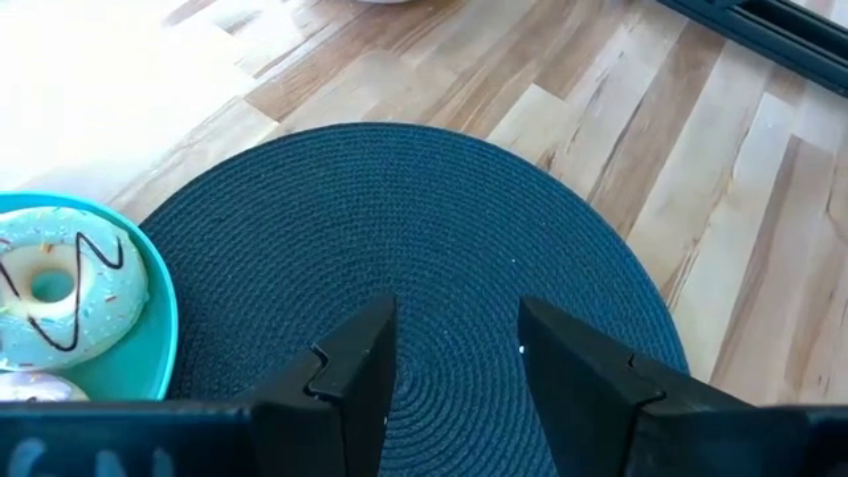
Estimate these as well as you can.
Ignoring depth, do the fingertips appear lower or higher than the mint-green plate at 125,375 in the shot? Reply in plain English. In the shot, the fingertips appear higher than the mint-green plate at 125,375.
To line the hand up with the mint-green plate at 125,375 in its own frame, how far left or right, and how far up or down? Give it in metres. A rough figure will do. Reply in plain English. Shift 0.18m to the left and 0.09m down.
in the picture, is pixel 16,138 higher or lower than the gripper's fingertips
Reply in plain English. In the picture, pixel 16,138 appears higher than the gripper's fingertips.
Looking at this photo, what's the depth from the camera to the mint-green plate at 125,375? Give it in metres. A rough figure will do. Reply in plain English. Roughly 0.23m.
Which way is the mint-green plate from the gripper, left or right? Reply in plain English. Easy: left.
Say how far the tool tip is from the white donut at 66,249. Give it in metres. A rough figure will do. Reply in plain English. 0.23m from the fingertips.
